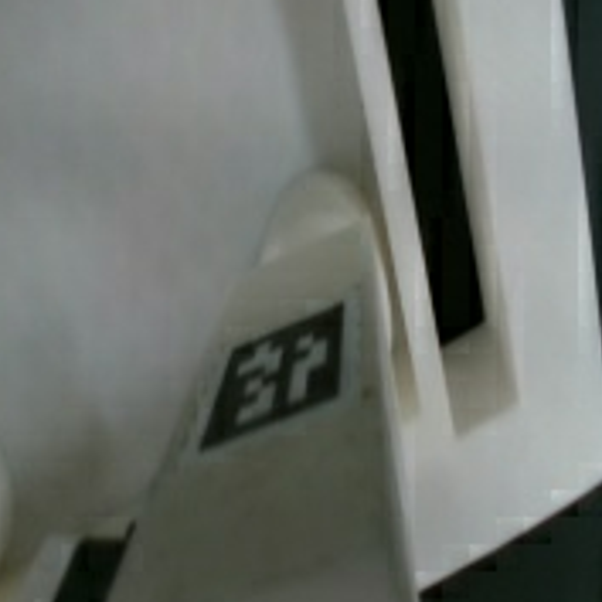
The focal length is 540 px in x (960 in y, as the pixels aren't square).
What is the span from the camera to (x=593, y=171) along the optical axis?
145mm

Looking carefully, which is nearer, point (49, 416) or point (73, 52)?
point (73, 52)

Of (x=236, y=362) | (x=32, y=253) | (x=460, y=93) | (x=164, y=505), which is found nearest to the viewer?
(x=164, y=505)

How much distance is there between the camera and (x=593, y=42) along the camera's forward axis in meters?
0.139

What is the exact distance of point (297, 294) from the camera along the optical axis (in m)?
0.106

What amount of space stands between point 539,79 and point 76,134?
0.383ft

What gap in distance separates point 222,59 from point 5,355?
80 millimetres

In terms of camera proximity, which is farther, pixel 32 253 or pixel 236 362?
pixel 32 253

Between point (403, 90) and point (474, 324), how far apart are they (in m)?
0.045

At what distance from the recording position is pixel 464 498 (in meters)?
0.135

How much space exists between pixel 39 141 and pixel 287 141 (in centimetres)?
6.6

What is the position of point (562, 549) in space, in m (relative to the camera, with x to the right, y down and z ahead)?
(0.084, 0.045, 0.167)

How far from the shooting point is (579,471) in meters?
0.132

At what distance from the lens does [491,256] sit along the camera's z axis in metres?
0.129

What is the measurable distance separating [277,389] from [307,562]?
0.095ft

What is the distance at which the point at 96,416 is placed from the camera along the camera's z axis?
16.4 centimetres

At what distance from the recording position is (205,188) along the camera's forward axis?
0.149 metres

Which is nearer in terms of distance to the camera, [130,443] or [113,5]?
[113,5]

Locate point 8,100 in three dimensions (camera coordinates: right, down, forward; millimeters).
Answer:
(-76, -30, 147)

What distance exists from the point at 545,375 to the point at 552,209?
0.93 inches

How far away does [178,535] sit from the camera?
69 mm

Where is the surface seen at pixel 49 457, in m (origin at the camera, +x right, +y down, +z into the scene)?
(-0.075, 0.026, 0.167)

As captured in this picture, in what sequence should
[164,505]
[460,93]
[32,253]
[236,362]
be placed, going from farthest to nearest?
1. [32,253]
2. [460,93]
3. [236,362]
4. [164,505]
